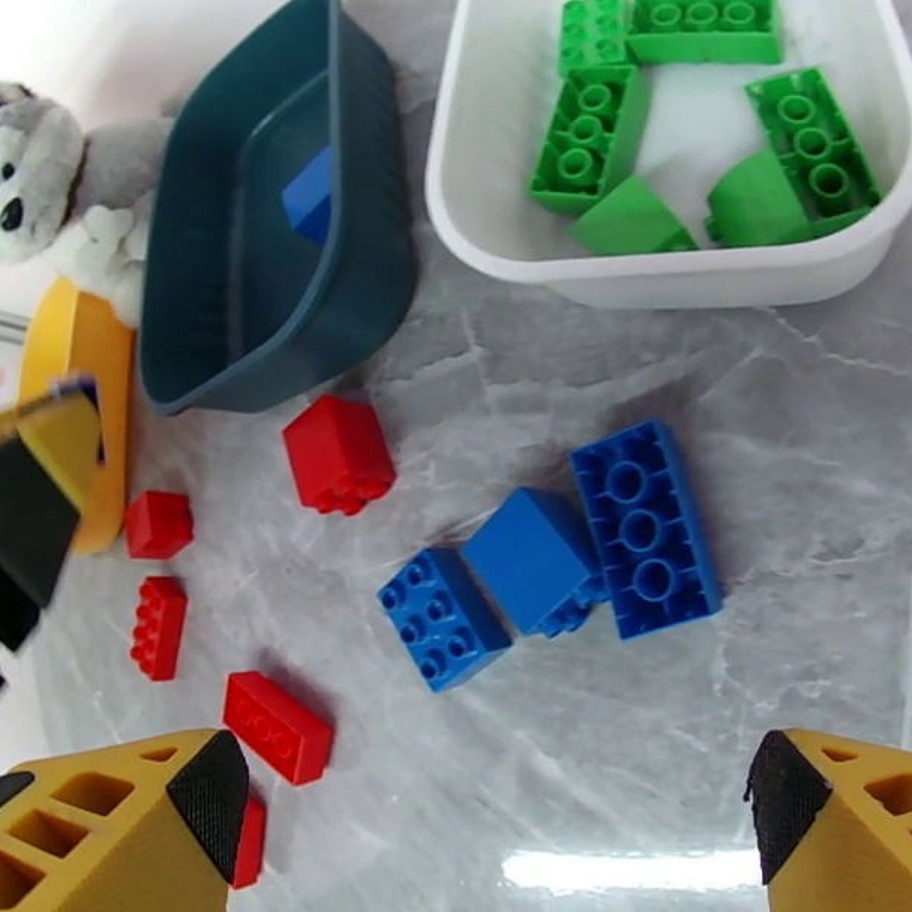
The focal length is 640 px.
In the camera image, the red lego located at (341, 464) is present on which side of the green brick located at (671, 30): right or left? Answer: Left.
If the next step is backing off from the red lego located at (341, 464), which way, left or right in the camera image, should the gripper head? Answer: Right.
